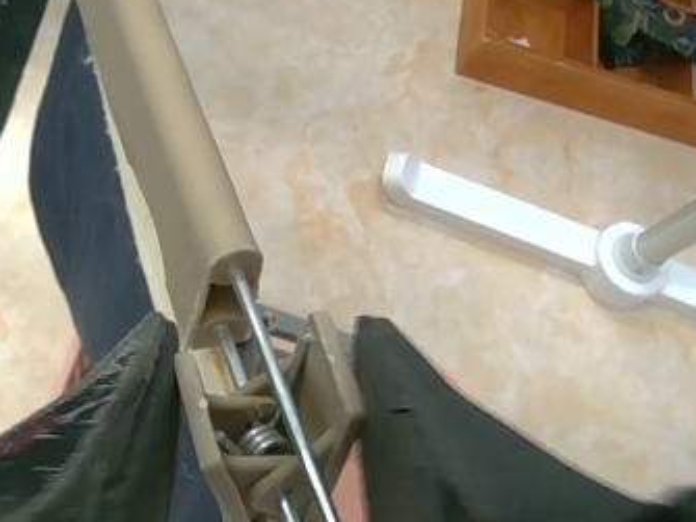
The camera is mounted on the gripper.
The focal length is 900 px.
If I'm looking through this camera, how far away is point <694, 414> in inches?
25.3
From this vantage point, how far off is point <59, 475> in inches?
3.3
What's the distance between point <59, 475> and point <437, 127> in inches?
23.3
Next: point <462, 516> or point <437, 127>, which is closer to the camera?
point <462, 516>
how much further back is point <694, 404> compared to point <179, 412>
Report lengths in inches.
19.8
I need to know if point <165, 61> is closer than 10 inches to the camera. Reply YES or NO.
YES
